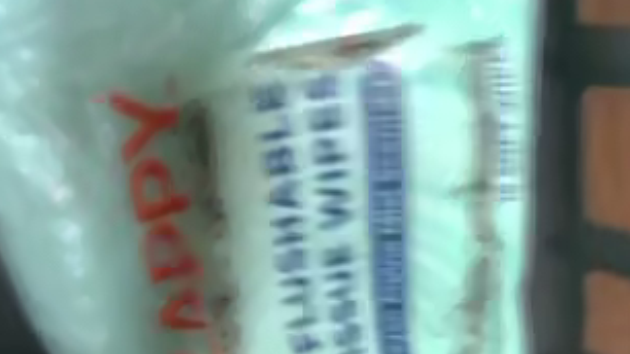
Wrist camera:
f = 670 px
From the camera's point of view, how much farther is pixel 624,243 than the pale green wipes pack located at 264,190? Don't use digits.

four centimetres

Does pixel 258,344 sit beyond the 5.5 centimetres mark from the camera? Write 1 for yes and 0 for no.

1

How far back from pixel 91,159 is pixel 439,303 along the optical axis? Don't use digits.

two centimetres

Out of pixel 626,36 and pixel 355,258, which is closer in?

pixel 355,258

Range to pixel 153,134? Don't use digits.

seven centimetres

